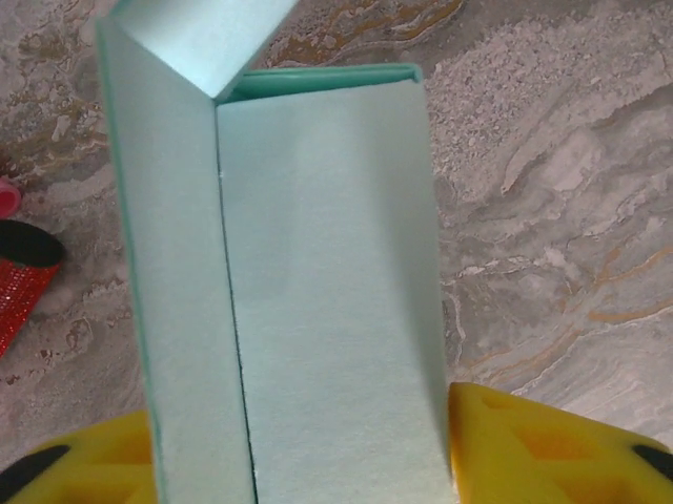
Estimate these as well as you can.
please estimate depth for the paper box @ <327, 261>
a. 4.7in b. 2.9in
b
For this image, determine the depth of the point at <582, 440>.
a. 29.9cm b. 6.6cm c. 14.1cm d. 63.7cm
b
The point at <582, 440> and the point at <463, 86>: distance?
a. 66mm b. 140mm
b
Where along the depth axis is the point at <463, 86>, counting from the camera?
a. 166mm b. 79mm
a
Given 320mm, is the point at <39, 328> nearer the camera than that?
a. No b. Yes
b
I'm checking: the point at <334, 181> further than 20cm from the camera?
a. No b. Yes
a
